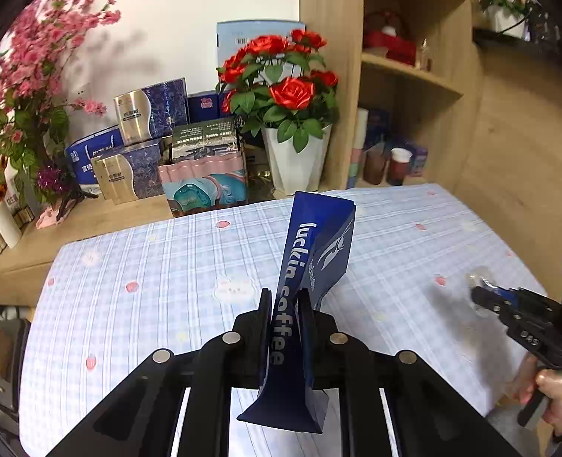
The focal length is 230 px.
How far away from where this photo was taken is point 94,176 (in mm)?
603

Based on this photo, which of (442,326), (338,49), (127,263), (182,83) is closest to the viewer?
(442,326)

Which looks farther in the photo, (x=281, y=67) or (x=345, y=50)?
(x=345, y=50)

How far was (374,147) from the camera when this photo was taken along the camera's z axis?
82.2cm

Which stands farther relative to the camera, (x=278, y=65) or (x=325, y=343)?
(x=278, y=65)

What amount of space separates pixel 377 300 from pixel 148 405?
1.142ft

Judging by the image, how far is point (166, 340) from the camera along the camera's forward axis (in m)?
0.27

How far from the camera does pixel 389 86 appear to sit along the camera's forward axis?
729 mm

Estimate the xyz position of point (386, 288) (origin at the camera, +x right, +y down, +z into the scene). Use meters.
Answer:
(0.174, 0.098, 0.342)

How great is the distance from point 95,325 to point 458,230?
0.81 meters

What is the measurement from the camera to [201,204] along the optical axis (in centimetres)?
51.5

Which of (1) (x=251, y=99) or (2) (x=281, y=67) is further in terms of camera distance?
(1) (x=251, y=99)

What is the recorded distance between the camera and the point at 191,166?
0.46m

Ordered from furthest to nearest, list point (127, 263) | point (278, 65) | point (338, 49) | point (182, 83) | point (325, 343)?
point (182, 83) → point (338, 49) → point (127, 263) → point (278, 65) → point (325, 343)

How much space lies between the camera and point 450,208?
1.783 feet

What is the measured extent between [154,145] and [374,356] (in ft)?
2.17

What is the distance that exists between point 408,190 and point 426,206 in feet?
0.30

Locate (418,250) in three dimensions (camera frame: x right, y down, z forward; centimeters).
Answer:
(28.2, 4.4, 41.0)

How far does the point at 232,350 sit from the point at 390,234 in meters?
0.46

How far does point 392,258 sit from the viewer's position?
1.295 ft

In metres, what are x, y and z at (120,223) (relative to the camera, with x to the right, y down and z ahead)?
(-0.449, -0.018, 0.528)

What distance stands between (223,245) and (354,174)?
1.369 feet

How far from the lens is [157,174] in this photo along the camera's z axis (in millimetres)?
587
